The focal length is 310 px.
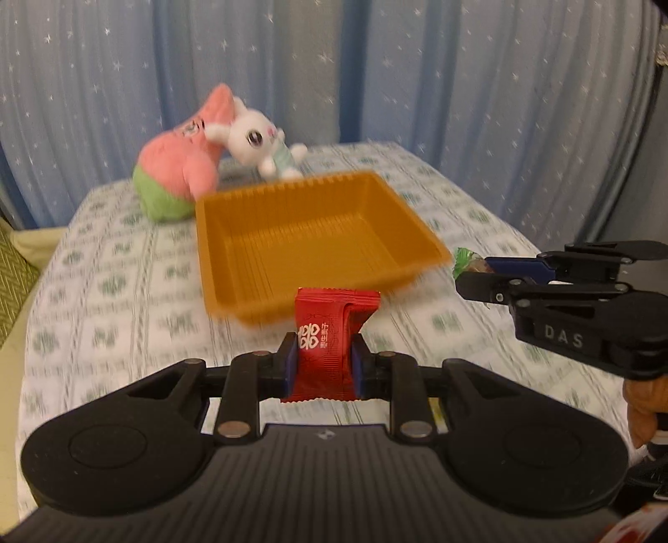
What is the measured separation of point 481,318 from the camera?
352 millimetres

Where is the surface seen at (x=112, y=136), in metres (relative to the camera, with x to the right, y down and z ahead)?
(-0.613, -0.367, 0.684)

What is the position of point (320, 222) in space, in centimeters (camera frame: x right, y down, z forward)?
(-0.9, -6.5, 47.1)

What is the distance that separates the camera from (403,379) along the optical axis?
0.275 feet

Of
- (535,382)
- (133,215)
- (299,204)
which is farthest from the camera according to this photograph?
(133,215)

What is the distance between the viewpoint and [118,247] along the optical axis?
0.42 m

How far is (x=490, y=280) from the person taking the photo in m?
0.18

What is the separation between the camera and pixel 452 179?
0.91m

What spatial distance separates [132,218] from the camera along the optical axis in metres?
0.48

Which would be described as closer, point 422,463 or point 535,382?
point 422,463

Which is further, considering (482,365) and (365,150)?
(365,150)

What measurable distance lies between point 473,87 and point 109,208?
958mm

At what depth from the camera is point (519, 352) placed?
0.31 metres

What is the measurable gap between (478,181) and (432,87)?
0.34 m

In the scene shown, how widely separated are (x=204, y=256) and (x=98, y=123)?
728 millimetres

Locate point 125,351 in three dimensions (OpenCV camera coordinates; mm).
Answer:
(-228, 98, 293)

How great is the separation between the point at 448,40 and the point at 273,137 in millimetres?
599

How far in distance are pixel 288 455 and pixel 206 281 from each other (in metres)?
0.27

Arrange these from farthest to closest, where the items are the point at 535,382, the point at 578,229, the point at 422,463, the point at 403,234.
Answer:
the point at 578,229 → the point at 403,234 → the point at 535,382 → the point at 422,463

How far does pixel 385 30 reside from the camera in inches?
23.88

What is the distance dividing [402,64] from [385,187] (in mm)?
476

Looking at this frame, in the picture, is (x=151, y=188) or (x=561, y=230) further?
(x=561, y=230)

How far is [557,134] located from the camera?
2.750 feet
